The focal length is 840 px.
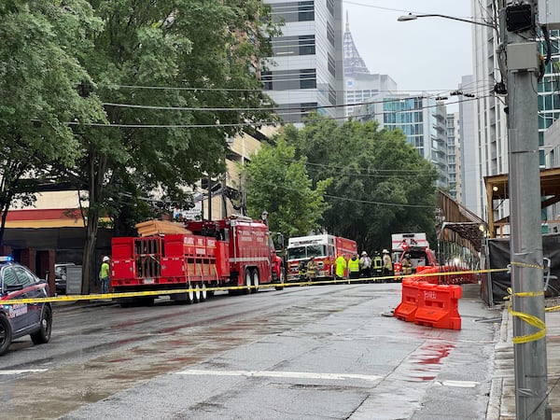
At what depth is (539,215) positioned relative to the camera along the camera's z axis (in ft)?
23.2

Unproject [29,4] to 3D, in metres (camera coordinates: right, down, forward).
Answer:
(-6.10, -5.01, 20.53)

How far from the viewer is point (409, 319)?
18.9 m

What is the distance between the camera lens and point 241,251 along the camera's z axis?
3434cm

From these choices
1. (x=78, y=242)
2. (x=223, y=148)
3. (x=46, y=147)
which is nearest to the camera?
(x=46, y=147)

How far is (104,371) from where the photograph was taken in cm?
1125

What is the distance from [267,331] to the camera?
648 inches

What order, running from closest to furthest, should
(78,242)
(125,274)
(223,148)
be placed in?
(125,274) → (223,148) → (78,242)

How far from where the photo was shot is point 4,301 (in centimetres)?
1341

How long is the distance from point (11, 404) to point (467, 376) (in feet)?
18.9

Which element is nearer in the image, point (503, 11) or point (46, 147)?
point (503, 11)

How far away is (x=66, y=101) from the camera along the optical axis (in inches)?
889

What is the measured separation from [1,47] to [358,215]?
51940 millimetres

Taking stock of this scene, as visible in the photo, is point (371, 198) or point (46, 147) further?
point (371, 198)

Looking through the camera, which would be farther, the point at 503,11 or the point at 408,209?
the point at 408,209

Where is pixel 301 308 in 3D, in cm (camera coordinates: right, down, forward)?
(58, 270, 2316)

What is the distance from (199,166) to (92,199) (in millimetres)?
6197

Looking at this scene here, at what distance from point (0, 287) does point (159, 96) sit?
1633cm

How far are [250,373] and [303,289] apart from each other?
27.0 meters

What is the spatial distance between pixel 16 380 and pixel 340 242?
44.1m

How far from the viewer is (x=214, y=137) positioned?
109 ft

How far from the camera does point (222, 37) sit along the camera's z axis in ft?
104

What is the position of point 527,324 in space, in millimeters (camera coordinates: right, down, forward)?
(2060, 950, 7008)
